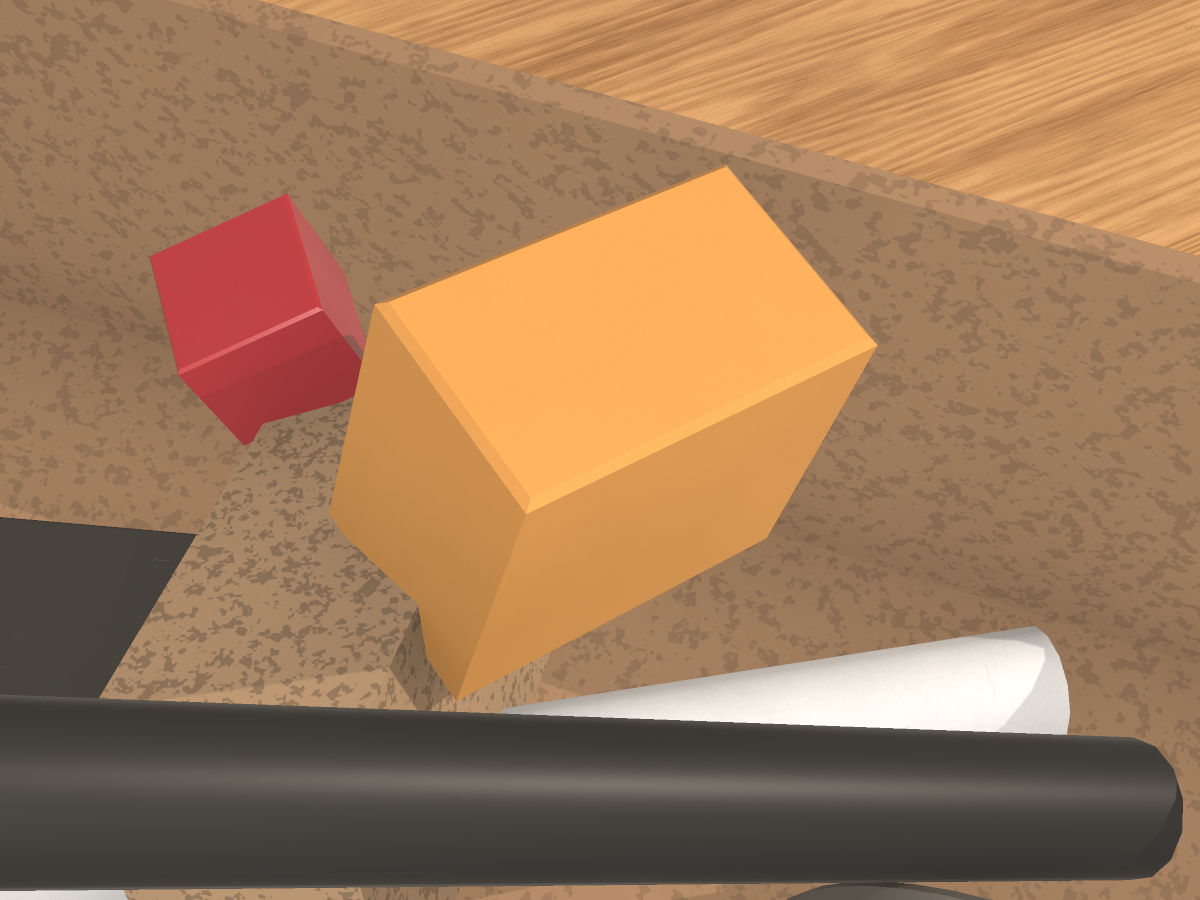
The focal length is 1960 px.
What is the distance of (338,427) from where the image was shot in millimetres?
352

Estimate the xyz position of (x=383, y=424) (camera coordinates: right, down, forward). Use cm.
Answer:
(-3.3, -0.4, 29.9)

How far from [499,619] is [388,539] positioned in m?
0.03

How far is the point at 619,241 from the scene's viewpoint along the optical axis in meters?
0.30

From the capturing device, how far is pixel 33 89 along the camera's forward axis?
407 mm

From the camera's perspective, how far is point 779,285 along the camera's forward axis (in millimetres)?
303

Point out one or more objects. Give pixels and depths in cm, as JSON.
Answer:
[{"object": "block", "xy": [589, 420], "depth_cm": 28.0}]

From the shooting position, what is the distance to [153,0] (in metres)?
0.37

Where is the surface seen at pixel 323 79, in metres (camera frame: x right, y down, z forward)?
(-0.053, -0.070, 0.373)

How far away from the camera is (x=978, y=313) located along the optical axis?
36.1cm

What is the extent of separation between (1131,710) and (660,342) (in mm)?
181

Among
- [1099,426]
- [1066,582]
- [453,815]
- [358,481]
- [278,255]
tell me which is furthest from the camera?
[1066,582]

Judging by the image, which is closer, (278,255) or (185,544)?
(278,255)

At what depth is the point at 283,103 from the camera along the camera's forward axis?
1.255 feet

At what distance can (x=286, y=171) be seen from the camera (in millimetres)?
400

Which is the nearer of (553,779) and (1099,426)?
(553,779)

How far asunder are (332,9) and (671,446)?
297mm

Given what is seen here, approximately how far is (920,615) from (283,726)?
0.20 metres
